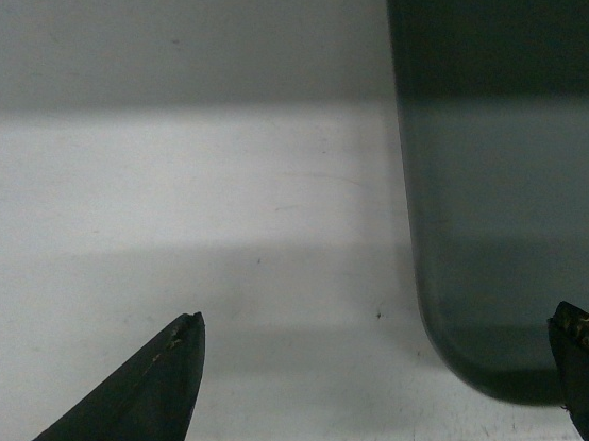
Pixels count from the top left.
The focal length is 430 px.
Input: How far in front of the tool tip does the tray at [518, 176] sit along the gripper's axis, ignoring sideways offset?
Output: 5.7 centimetres
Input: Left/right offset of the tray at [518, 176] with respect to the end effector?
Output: Right: 5.2 centimetres
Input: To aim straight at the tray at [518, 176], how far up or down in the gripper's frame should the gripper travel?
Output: Up: 1.2 centimetres
